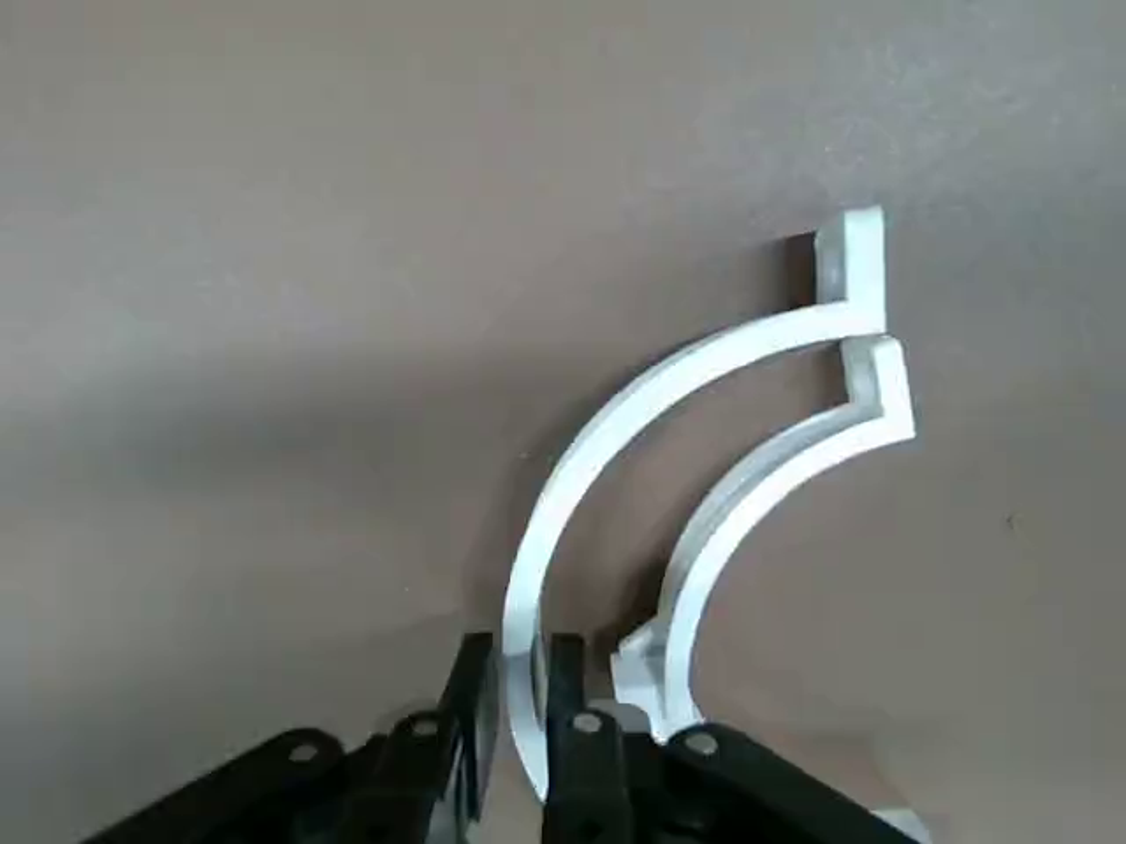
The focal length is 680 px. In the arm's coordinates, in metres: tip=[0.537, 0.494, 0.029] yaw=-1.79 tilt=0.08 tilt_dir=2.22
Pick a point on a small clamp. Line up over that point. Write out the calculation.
Small clamp: pixel (746, 500)
Going straight down, the gripper lands at: (527, 663)
Gap right in the picture: about 0.049 m
Gap up in the picture: about 0.038 m
Picture right, in the arm's axes = (cos(yaw), sin(yaw)) = (cos(-1.79), sin(-1.79)) = (-0.217, -0.976)
Picture up, in the arm's axes = (-sin(yaw), cos(yaw)) = (0.976, -0.217)
Move = gap right * picture right + gap up * picture up = 0.049 * (-0.217, -0.976) + 0.038 * (0.976, -0.217) = (0.026, -0.056) m
Goal = tip + move = (0.537, 0.494) + (0.026, -0.056) = (0.563, 0.438) m
Distance to move = sqrt(0.026^2 + (-0.056)^2) = 0.062 m
Lined up before the move (within 0.02 m)? 0.062 >= 0.02, so no
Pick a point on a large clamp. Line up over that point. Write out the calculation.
Large clamp: pixel (623, 429)
Going straight down, the gripper lands at: (527, 663)
Gap right in the picture: about 0.022 m
Gap up in the picture: about 0.054 m
Picture right, in the arm's axes = (cos(yaw), sin(yaw)) = (cos(-1.79), sin(-1.79)) = (-0.217, -0.976)
Picture up, in the arm's axes = (-sin(yaw), cos(yaw)) = (0.976, -0.217)
Move = gap right * picture right + gap up * picture up = 0.022 * (-0.217, -0.976) + 0.054 * (0.976, -0.217) = (0.048, -0.033) m
Goal = tip + move = (0.537, 0.494) + (0.048, -0.033) = (0.585, 0.461) m
Distance to move = sqrt(0.048^2 + (-0.033)^2) = 0.058 m
Lined up before the move (within 0.02 m)? 0.058 >= 0.02, so no
